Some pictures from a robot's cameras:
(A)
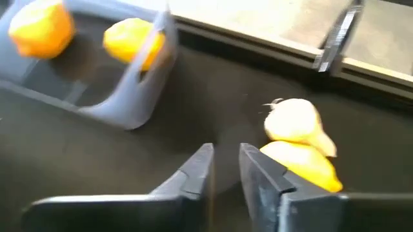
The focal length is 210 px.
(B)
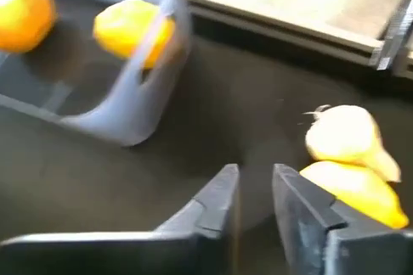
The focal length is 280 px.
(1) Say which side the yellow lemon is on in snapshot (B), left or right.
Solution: left
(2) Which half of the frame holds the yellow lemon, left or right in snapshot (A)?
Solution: left
